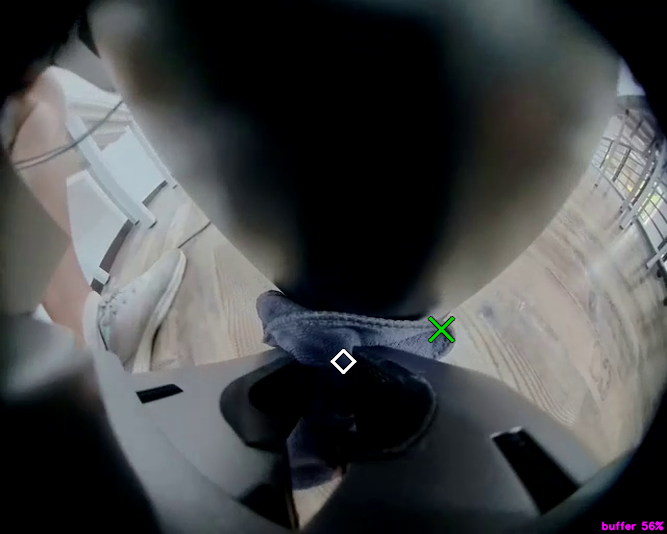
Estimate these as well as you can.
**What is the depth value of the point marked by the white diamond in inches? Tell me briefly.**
It's 3 inches away.

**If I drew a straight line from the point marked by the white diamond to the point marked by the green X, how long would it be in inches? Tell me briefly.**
Around 3 inches, point to point.

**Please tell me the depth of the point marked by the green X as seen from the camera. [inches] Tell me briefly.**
Roughly 4 inches from the viewpoint.

